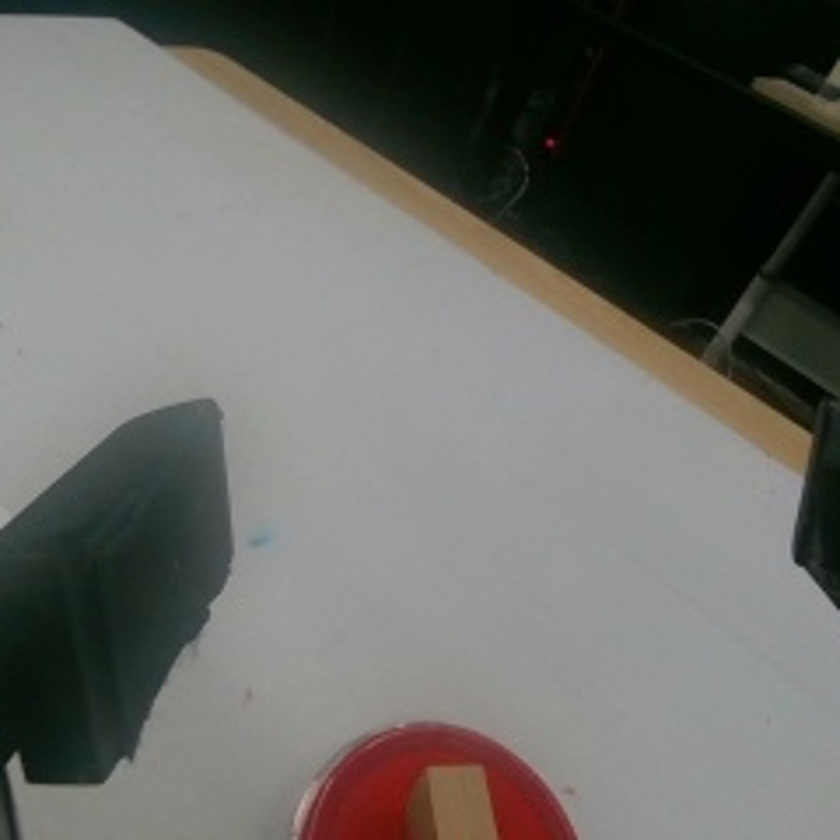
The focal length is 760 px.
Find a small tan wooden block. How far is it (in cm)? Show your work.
Pixel: (446, 789)
Opposite edges: (411, 803), (488, 803)
Size in pixels = 488 - 411 = 77 px
Real size ~ 1.9 cm
Depth = focal length * real size / size in pixels = 760 * 1.9 / 77 = 18.8 cm
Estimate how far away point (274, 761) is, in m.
0.208
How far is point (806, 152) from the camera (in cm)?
107.0
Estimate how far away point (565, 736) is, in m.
0.245
